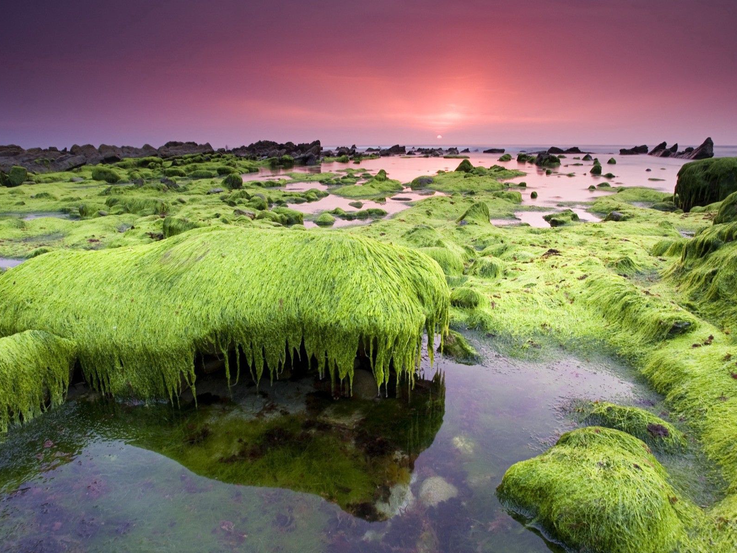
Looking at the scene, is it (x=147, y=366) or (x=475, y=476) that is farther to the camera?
(x=147, y=366)

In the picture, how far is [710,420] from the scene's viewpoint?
4857mm

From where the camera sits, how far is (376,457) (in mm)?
4772

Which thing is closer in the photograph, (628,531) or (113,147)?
(628,531)

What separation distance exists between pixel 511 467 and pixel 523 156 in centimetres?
7633

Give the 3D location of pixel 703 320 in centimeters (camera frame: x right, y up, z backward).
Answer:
(546, -71, -692)

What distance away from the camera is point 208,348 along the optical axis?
18.7 feet

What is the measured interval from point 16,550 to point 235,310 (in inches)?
120

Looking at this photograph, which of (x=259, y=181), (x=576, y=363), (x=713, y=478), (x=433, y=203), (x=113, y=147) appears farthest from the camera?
(x=113, y=147)

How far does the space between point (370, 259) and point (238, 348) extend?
222cm

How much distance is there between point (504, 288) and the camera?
9.34m

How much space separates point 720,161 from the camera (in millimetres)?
18374

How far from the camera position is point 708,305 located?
282 inches

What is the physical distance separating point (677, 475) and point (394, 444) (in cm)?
290

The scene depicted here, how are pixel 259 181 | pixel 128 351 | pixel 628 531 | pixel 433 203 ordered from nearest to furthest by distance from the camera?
pixel 628 531, pixel 128 351, pixel 433 203, pixel 259 181

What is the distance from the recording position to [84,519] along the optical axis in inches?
154

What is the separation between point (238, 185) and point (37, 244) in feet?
59.5

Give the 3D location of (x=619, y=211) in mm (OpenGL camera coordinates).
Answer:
(11914, 3098, -20102)

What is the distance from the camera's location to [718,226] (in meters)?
8.22

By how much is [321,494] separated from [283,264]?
303 cm

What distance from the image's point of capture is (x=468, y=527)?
12.8 ft

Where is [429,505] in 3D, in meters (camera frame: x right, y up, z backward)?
(0.60, -2.26, -4.14)

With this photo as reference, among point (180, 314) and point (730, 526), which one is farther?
point (180, 314)
